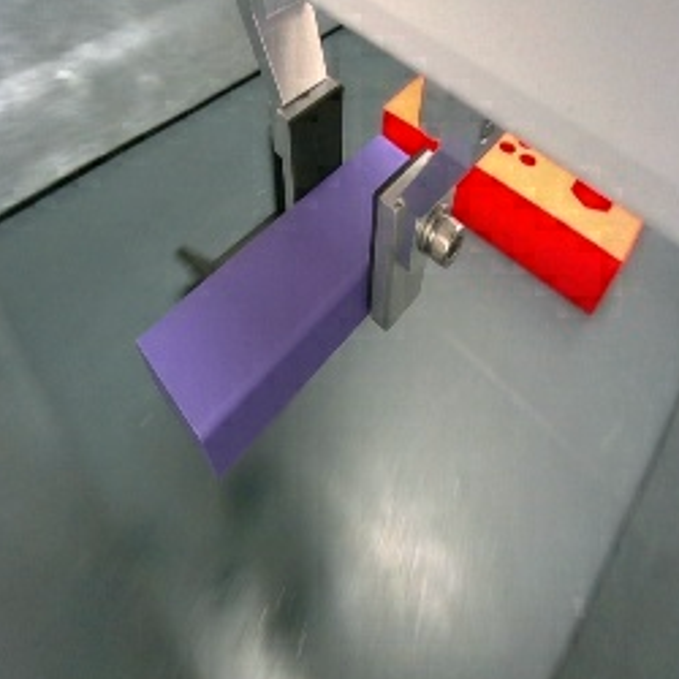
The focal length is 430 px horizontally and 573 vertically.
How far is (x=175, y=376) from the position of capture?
4.82 inches

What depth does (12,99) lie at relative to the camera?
387 mm

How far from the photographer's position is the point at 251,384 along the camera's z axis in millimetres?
124

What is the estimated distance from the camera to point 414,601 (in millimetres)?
251

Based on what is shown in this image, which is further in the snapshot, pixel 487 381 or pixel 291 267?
pixel 487 381

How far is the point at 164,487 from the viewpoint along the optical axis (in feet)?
0.907

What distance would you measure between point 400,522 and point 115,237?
1.020ft

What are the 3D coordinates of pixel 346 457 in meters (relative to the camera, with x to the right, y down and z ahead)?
(0.005, 0.061, 0.292)

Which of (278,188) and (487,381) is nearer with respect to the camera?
(487,381)

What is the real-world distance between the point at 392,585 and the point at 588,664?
0.349 ft

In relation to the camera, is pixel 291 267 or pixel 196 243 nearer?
pixel 291 267

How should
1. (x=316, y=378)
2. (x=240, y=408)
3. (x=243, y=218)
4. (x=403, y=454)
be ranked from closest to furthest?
(x=240, y=408) < (x=403, y=454) < (x=316, y=378) < (x=243, y=218)

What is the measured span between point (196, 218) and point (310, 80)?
0.915ft

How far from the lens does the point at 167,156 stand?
440 mm

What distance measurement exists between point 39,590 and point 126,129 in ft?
1.158

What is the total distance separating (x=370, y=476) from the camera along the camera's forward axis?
28.6 cm

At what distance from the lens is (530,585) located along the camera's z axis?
0.847 feet

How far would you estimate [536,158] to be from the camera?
1.233 ft

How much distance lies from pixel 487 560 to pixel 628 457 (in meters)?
0.125

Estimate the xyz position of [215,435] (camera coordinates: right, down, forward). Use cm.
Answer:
(-3.5, 2.1, 11.9)

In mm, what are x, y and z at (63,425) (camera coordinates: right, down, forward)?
(-196, 46, 294)

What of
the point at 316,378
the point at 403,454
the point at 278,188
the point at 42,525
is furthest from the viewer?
the point at 278,188

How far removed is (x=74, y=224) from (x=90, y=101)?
0.104 metres
